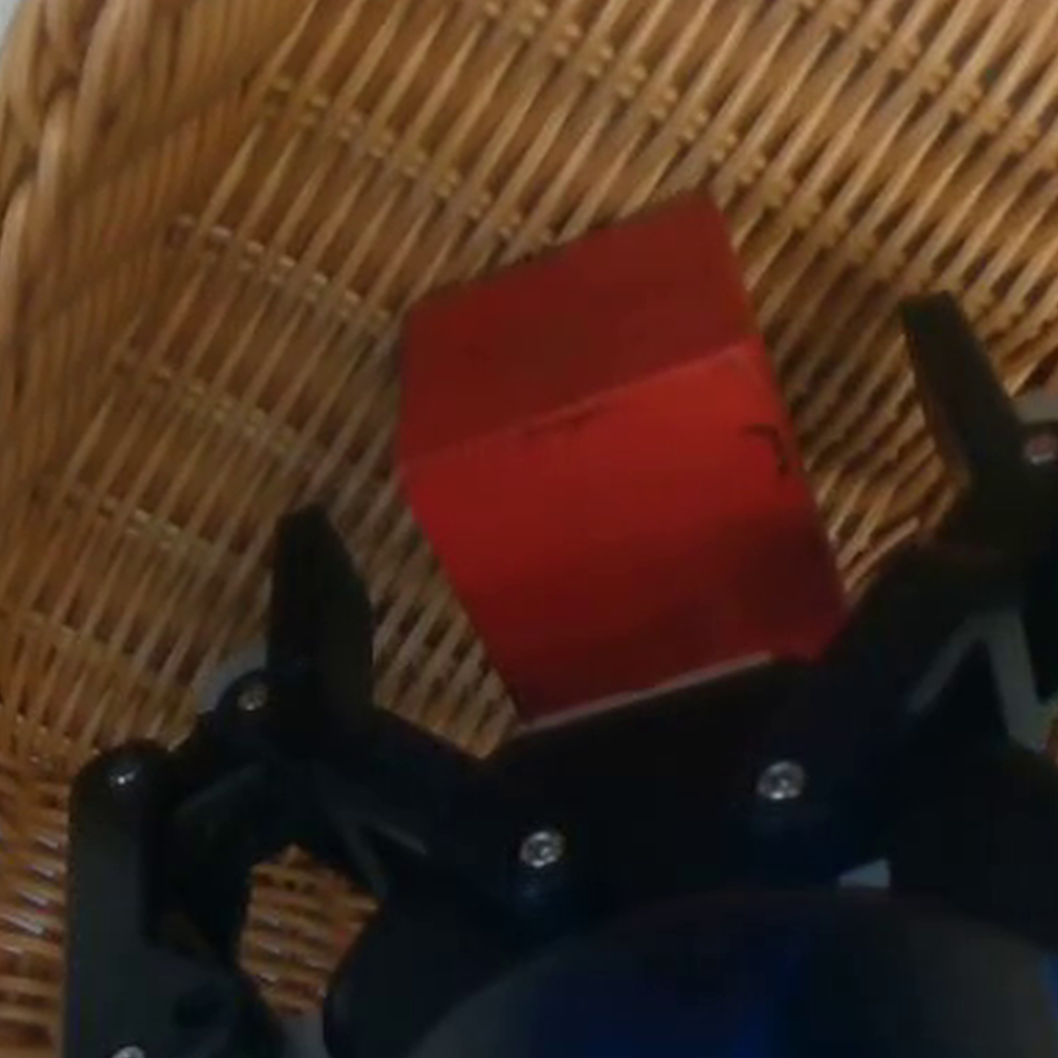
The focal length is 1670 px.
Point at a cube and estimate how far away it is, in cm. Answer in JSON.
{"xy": [611, 451], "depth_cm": 21.2}
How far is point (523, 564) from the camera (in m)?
0.222
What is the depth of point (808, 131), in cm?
24.3
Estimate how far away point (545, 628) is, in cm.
22.8
